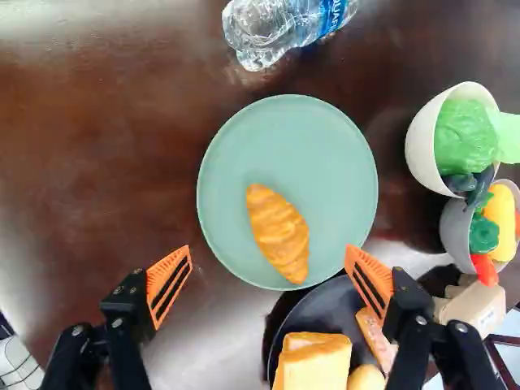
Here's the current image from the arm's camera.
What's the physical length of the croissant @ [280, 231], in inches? around 5.1 in
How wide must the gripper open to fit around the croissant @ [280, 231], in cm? Around 6.3 cm across.
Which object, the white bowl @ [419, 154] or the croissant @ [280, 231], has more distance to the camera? Probably the white bowl.
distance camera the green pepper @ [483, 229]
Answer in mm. The green pepper @ [483, 229] sits about 296 mm away.
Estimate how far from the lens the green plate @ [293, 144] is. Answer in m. It's 0.250 m away.
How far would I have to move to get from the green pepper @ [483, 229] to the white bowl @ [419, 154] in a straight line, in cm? 16.6 cm or so.
